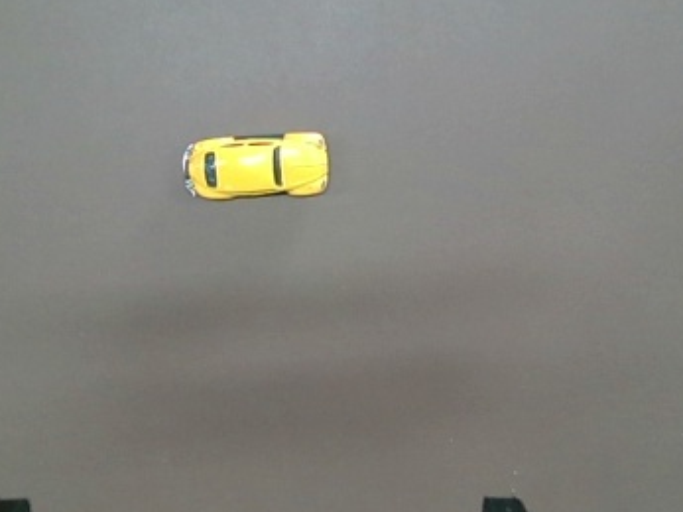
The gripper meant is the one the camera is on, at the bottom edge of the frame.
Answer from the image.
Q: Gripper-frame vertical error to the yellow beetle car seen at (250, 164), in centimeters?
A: Up 6.9 cm.
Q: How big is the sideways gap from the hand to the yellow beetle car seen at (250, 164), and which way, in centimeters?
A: Left 3.2 cm.
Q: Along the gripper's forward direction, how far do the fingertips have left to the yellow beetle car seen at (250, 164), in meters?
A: 0.411 m.
